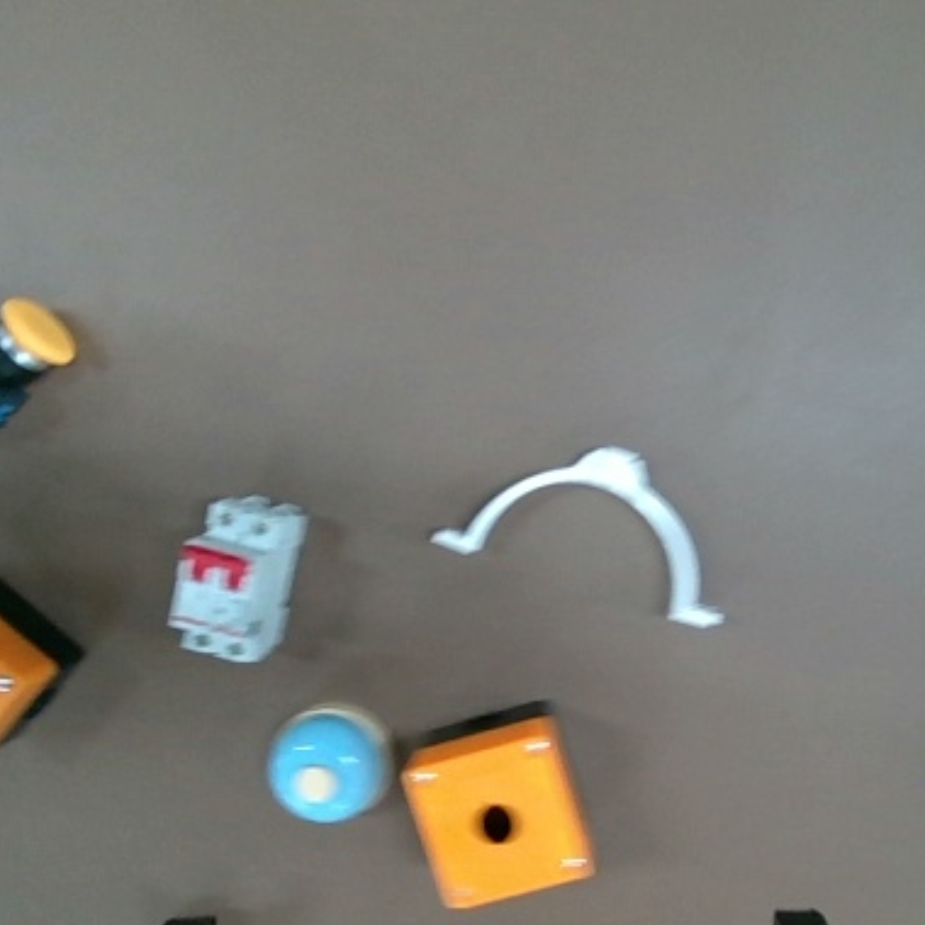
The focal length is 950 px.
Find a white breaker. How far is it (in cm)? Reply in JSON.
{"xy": [237, 565], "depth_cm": 44.6}
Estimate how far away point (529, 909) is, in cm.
54.4
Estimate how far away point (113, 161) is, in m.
0.483
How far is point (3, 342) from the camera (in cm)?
46.8
